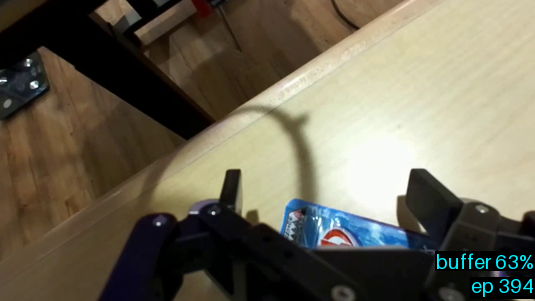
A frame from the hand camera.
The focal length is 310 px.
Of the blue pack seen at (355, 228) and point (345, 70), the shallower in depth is the blue pack seen at (355, 228).
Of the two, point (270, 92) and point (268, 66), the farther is point (268, 66).
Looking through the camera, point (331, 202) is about 19.9 centimeters away.
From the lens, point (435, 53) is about 21.3 centimeters away.
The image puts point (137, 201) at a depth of 23.8 centimeters.
